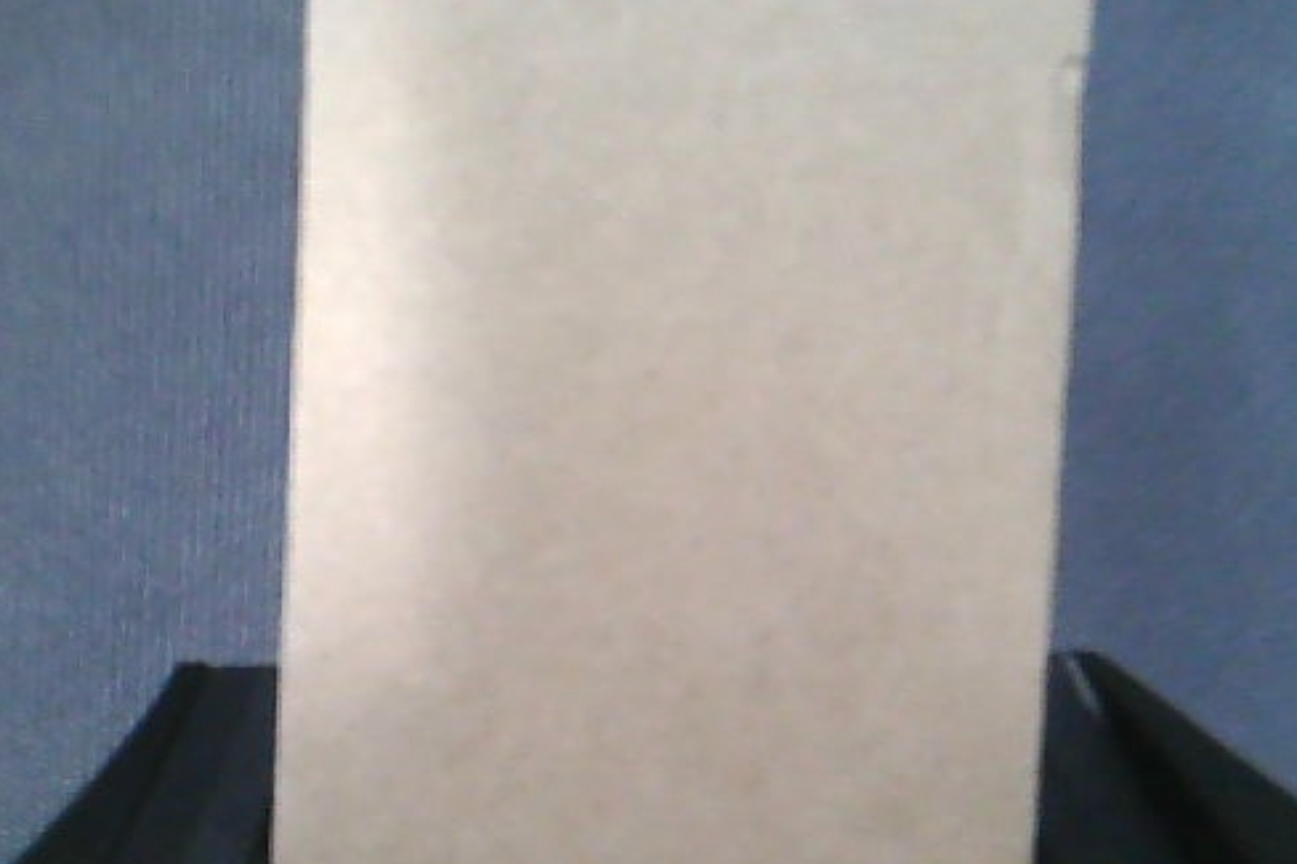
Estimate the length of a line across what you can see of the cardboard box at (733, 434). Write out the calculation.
Actual size: about 4.5 cm
Edges: (293, 416), (1058, 448)
Size in the image = sqrt((1058 - 293)^2 + (448 - 416)^2) = 766 px
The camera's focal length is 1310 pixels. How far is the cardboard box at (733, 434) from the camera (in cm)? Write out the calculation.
Depth = focal length * actual size / size in the image = 1310 * 4.5 / 766 = 7.7 cm
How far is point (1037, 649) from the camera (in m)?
0.08
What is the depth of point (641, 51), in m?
0.08
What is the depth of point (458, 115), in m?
0.08
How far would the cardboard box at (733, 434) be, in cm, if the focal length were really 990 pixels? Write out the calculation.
Depth = focal length * actual size / size in the image = 990 * 4.5 / 766 = 5.8 cm
